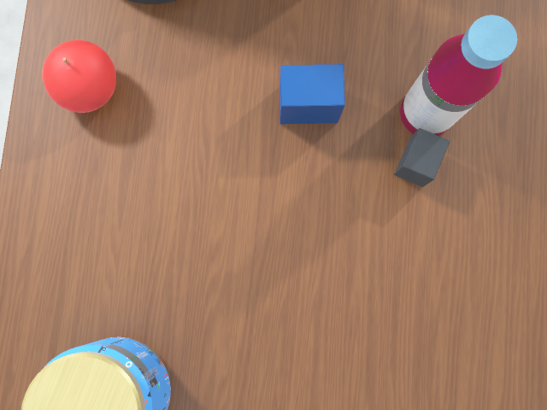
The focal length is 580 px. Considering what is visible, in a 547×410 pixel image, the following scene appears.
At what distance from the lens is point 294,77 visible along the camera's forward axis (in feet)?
1.53

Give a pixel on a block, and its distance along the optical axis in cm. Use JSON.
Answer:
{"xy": [311, 93], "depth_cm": 46.6}

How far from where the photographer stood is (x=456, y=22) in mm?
529

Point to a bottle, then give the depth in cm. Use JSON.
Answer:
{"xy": [458, 75], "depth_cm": 39.4}

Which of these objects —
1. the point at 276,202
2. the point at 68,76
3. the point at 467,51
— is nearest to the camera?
the point at 467,51

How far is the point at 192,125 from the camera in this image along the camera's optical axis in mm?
513

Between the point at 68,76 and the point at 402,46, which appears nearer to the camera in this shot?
the point at 68,76

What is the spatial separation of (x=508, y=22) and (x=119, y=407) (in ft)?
1.15

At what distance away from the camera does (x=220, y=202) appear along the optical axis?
1.651 feet

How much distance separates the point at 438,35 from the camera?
20.75 inches

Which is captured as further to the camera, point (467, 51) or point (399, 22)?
point (399, 22)

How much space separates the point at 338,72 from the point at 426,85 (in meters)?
0.07

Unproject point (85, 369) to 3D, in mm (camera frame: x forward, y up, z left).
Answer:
(383, -110, 126)

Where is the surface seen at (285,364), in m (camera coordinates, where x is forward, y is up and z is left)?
(0.484, -0.133, -0.009)

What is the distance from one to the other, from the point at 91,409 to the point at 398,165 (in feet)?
1.02

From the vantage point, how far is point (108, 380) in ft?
1.25

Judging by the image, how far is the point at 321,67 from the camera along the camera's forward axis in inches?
18.46

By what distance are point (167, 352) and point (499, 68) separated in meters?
0.33

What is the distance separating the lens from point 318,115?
0.49 meters
